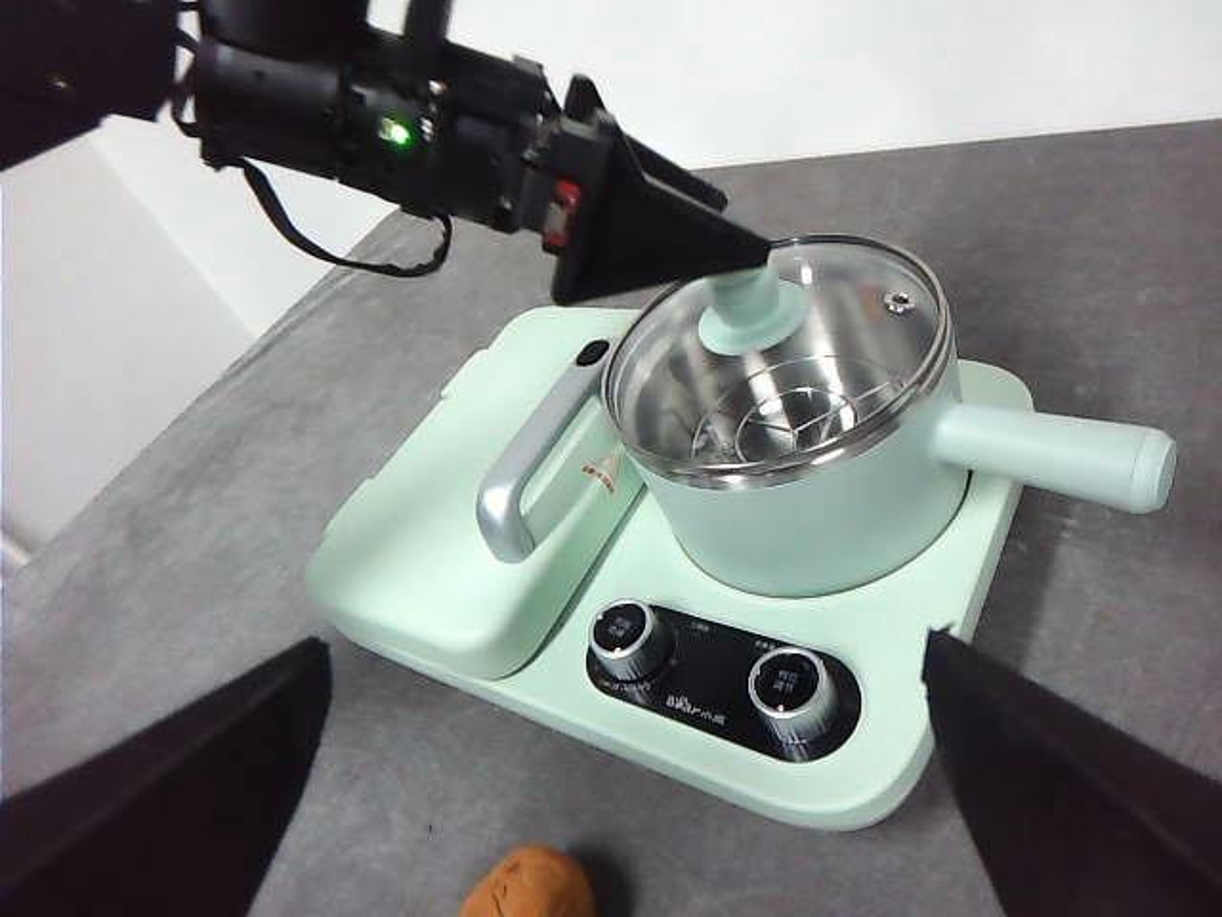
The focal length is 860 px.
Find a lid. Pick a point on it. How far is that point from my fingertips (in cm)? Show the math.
Where the fingertips would meet: at (633, 662), depth ≈ 12.3 cm
Lid: at (707, 419), depth ≈ 39.5 cm
Forward = object depth − fingertip depth = 39.5 − 12.3 = 27.2 cm
Right of the fingertips ≈ 3.6 cm
Down from the fingertips ≈ -4.6 cm
Total distance = √(forward² + right² + down²) = √(27.2² + 3.6² + (-4.6)²) = 27.8 cm
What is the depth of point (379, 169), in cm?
30.6
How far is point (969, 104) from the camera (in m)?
0.687
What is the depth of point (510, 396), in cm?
54.4
